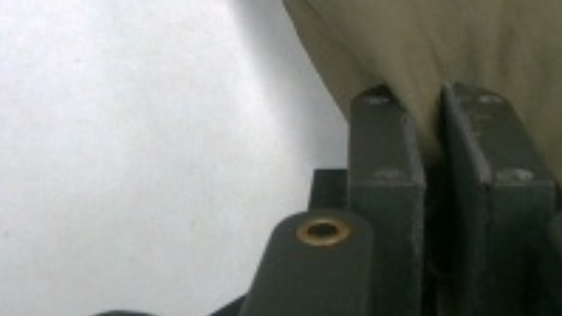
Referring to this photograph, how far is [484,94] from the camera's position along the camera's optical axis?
0.084 meters

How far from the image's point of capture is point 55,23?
12.6cm

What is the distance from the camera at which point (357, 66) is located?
9.9cm

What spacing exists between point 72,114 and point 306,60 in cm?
4.4

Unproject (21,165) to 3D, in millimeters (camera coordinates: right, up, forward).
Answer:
(-44, -1, 115)

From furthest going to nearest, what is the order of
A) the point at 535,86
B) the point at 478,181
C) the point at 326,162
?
the point at 326,162 > the point at 535,86 > the point at 478,181

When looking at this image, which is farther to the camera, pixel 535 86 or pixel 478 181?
pixel 535 86

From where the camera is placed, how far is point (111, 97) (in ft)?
0.392

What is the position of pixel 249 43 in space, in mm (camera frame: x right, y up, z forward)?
(-5, 22, 123)

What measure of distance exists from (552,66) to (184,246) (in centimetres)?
6.7

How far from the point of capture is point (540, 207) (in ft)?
0.216

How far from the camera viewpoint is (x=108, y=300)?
105 mm

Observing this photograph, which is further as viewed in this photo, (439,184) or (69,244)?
(69,244)

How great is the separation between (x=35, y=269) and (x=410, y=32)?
0.072 meters

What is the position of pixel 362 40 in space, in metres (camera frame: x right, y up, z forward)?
(0.012, 0.017, 0.090)

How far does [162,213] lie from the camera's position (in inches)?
4.35

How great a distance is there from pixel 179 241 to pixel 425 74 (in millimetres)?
50

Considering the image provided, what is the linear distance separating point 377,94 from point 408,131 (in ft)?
0.039

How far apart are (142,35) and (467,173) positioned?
0.248 ft

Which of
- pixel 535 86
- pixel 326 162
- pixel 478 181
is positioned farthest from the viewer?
pixel 326 162

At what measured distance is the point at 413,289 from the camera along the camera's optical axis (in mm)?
72

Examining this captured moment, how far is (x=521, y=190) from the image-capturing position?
0.215 feet
